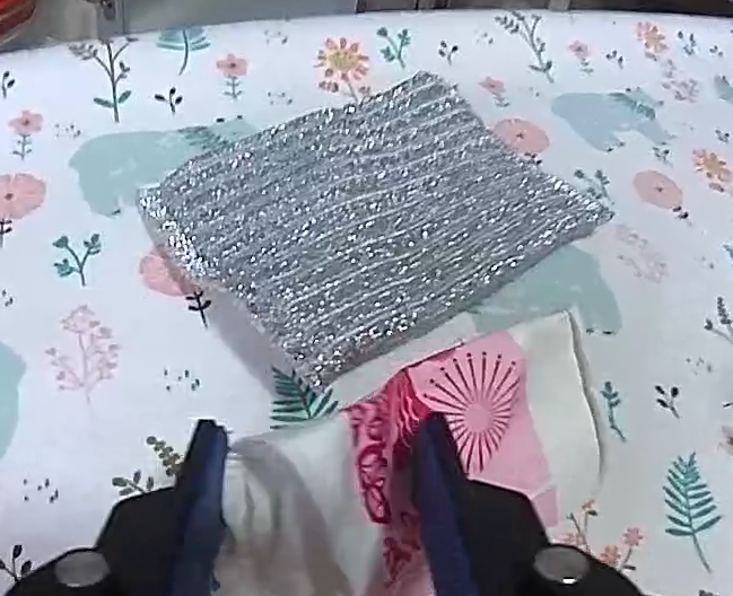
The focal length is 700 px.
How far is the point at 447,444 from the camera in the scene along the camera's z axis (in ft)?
0.368

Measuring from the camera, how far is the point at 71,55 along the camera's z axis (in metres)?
0.219

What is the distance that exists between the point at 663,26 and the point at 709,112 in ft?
0.202

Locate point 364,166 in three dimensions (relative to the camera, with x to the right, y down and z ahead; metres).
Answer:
(-0.001, -0.039, 0.206)

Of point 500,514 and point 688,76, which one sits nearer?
point 500,514

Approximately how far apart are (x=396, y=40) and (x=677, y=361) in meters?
0.164

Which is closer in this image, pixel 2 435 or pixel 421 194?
pixel 2 435

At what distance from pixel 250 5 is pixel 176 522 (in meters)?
0.747

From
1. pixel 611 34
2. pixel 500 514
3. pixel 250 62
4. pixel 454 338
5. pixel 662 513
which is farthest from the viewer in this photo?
pixel 611 34

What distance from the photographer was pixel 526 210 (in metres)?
0.214

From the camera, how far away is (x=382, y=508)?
118 mm

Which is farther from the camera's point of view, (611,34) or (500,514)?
(611,34)

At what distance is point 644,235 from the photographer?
0.228 metres

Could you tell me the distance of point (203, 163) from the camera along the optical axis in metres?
0.194

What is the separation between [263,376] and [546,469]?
7.0 cm

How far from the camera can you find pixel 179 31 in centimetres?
23.6

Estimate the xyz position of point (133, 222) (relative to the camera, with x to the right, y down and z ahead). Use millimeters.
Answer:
(-67, -21, 191)

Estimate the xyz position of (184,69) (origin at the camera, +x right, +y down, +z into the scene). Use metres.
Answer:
(-0.064, -0.081, 0.230)

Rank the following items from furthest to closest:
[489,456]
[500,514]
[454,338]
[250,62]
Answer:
[250,62] > [454,338] > [489,456] > [500,514]

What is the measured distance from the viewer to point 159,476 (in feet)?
0.475

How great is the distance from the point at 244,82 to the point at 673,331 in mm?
168

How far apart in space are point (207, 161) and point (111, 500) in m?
0.101

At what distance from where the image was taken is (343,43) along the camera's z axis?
25.6 cm
